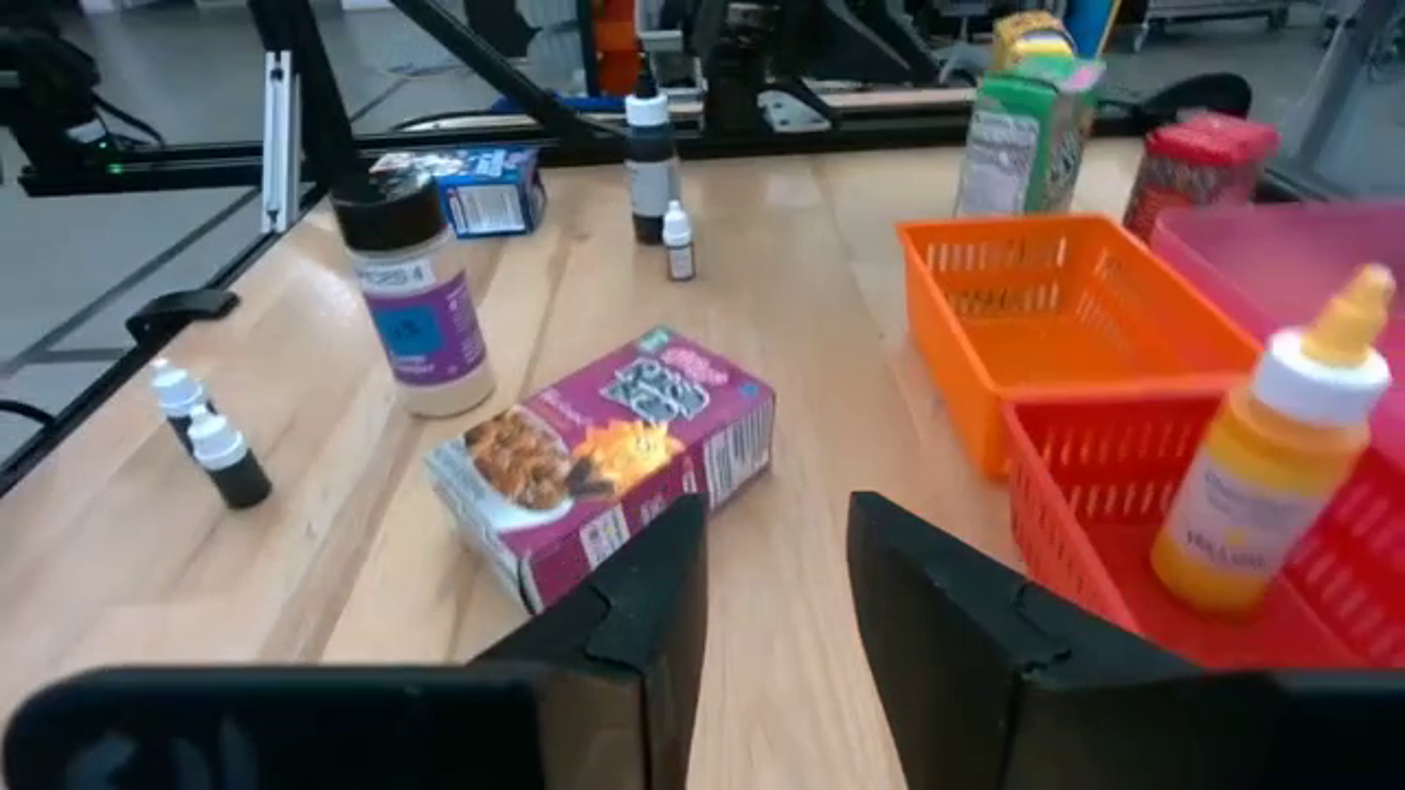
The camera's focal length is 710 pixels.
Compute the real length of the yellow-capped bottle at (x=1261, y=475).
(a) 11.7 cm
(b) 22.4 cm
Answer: a
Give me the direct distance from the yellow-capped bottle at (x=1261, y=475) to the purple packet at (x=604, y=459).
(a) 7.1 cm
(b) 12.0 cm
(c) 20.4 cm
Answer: c
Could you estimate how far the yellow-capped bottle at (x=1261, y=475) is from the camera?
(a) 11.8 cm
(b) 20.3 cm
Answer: b
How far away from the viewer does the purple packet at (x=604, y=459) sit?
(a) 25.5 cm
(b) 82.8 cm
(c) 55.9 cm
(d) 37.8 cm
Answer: a
